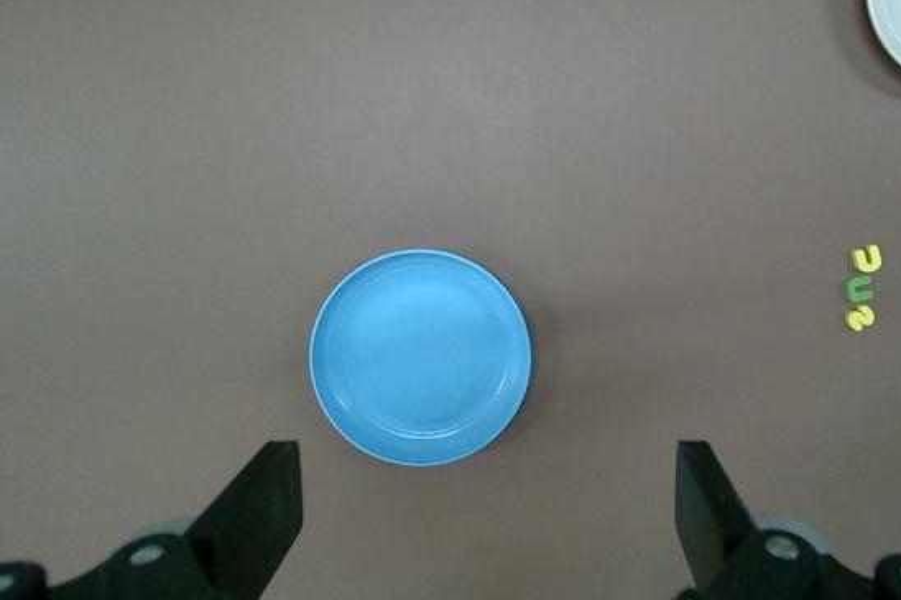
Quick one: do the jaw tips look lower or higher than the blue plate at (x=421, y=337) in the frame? Lower.
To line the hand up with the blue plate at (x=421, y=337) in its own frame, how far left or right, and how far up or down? Left by 9.2 centimetres, then down by 9.1 centimetres.
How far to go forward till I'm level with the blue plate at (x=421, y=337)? 42.0 centimetres.
